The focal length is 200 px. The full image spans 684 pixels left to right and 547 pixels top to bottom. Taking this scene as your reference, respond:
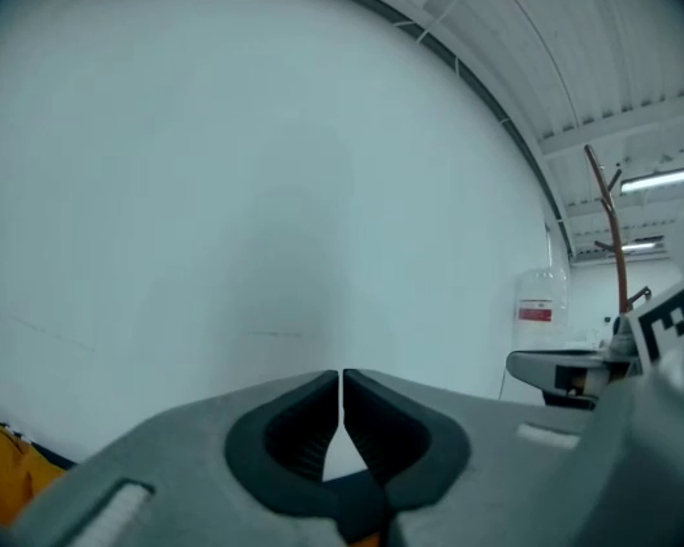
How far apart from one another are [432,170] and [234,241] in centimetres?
60.9

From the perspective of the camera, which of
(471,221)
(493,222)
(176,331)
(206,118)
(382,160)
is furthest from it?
(493,222)

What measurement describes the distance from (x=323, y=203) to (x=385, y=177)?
0.654ft

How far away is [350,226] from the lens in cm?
41.3

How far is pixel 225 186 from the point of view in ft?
1.01

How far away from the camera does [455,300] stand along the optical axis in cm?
56.1

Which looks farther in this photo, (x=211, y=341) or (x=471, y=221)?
(x=471, y=221)

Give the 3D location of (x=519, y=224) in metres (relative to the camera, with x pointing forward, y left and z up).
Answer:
(0.945, -1.084, 0.308)

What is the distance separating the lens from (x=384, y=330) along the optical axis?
431mm

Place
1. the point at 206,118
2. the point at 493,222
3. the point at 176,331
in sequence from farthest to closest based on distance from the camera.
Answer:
1. the point at 493,222
2. the point at 206,118
3. the point at 176,331

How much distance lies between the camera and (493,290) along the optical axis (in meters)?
0.69

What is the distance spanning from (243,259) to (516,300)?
1.19 m

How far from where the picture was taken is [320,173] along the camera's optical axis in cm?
39.3

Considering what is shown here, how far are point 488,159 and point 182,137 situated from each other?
1265 mm

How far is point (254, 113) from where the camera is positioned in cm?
33.5

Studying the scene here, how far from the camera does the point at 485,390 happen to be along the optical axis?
2.142 ft

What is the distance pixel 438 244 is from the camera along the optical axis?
0.54 metres

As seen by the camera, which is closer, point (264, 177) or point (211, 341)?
point (211, 341)

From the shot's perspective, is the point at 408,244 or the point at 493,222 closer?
the point at 408,244

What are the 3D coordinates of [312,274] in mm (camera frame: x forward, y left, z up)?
(369, 55, -2)

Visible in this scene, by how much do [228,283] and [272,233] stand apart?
118 mm

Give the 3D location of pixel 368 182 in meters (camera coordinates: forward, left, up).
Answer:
(0.446, -0.064, 0.219)

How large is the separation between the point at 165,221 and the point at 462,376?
89.0 centimetres
